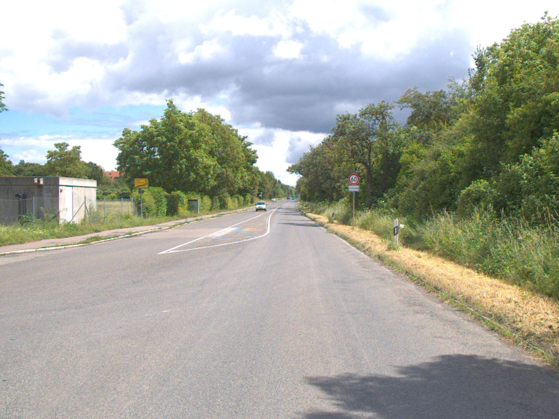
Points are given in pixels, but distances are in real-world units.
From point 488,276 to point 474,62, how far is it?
1438cm

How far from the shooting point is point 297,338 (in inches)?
282

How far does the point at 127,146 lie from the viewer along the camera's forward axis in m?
58.2

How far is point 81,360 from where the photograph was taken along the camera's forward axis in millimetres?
6258

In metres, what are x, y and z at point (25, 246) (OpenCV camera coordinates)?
(-9.12, 1.25, 23.14)

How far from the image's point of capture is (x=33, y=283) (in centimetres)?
1261

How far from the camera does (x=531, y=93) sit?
2139cm

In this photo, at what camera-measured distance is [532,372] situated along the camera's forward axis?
581 centimetres

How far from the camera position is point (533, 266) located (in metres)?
12.0

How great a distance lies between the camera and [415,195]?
1242 inches

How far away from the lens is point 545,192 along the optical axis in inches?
598

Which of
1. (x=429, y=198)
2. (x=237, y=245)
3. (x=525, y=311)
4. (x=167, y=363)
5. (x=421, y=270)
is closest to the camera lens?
(x=167, y=363)

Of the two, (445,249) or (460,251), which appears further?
(445,249)

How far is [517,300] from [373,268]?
6128 mm

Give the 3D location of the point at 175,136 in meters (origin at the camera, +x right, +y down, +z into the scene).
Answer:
(-9.34, -6.26, 57.11)

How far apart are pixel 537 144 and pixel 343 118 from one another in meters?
28.0

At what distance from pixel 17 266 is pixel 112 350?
35.2ft

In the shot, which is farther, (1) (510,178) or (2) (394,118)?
(2) (394,118)

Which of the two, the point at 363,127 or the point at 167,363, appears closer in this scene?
the point at 167,363

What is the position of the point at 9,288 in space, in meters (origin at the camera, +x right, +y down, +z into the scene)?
(-5.01, 1.40, 11.97)

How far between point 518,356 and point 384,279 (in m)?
6.46

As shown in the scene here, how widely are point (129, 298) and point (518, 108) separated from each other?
16421 mm

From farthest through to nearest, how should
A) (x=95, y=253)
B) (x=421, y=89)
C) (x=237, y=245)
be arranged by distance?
(x=421, y=89)
(x=237, y=245)
(x=95, y=253)
